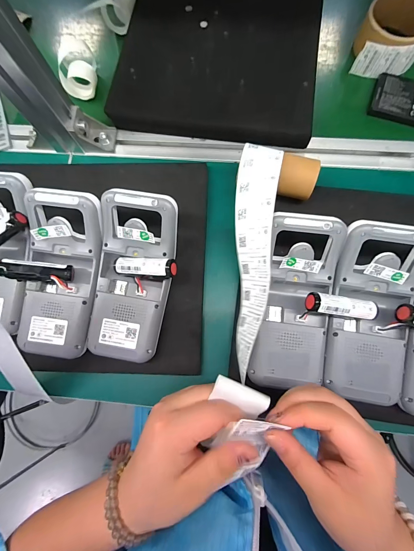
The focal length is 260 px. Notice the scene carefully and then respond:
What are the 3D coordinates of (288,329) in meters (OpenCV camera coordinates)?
(0.081, 0.053, 0.257)

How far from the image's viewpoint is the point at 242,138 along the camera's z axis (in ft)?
1.078

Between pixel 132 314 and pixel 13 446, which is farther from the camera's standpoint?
pixel 13 446

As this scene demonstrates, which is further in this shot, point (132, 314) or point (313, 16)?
point (313, 16)

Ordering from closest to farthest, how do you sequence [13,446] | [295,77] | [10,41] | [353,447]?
[353,447], [10,41], [295,77], [13,446]

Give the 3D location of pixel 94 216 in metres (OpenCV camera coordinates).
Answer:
(-0.114, -0.059, 0.263)

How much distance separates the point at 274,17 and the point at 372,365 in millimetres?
441

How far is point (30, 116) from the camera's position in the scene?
28.5cm

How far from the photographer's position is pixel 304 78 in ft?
1.036

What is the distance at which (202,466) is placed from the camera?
0.168m

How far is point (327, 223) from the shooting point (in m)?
0.239

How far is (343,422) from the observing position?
0.569ft

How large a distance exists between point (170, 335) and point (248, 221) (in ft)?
0.475

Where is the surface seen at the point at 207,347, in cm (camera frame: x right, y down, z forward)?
(0.0, 8.0, 28.9)

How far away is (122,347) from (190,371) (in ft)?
0.246

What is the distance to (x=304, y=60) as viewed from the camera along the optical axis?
323 millimetres

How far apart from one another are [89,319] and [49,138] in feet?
0.754

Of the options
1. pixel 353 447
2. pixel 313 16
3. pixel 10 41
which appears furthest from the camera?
pixel 313 16

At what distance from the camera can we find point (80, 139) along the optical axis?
318mm

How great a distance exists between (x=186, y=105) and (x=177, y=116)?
0.059 ft

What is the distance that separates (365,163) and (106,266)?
13.17 inches

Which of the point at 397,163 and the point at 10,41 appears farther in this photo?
the point at 397,163

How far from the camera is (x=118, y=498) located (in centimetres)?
19.4
